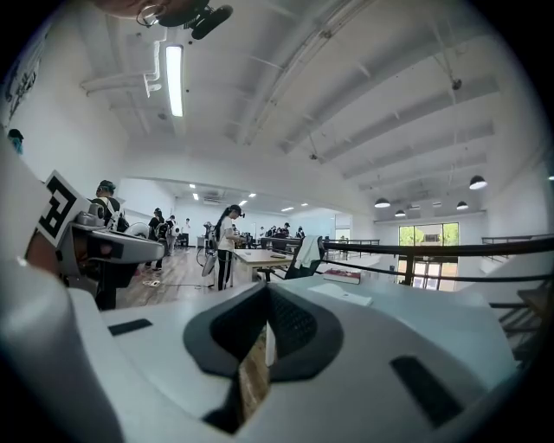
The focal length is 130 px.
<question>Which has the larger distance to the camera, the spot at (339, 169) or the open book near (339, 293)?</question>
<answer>The spot at (339, 169).</answer>
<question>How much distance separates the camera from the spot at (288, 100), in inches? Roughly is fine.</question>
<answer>~80 inches.</answer>
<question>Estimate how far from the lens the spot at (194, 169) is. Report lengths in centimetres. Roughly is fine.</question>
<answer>~261 centimetres.</answer>
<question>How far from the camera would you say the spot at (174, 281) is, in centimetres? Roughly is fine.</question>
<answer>~213 centimetres.</answer>
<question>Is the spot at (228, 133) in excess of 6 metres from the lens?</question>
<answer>No.</answer>
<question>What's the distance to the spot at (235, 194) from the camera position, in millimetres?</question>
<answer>~5346 millimetres.</answer>
